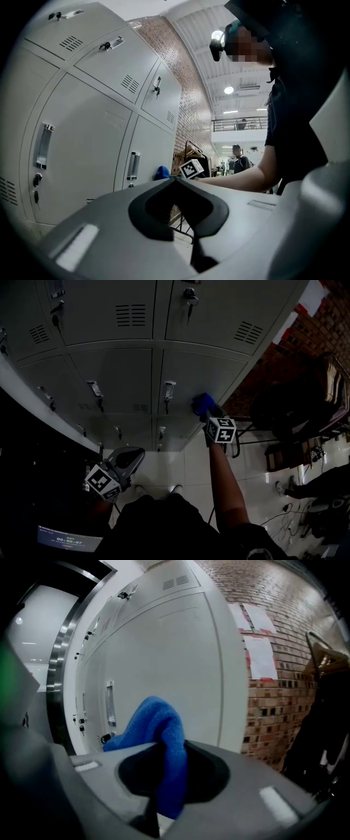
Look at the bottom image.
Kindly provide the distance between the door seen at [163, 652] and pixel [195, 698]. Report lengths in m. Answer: 0.085 metres
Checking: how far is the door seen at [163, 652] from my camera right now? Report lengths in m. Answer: Approximately 0.118 metres.
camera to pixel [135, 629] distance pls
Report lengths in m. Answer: 0.138 metres from the camera.
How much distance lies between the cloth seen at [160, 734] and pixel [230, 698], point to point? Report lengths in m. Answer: Roughly 0.101 metres in a straight line.
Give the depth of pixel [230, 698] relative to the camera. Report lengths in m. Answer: Around 0.093 metres.
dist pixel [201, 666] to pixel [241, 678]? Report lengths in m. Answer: Estimated: 0.054 metres.
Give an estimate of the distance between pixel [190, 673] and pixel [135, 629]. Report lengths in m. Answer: roughly 0.163 metres
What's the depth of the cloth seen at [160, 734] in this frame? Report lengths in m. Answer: Somewhere near 0.100 metres.
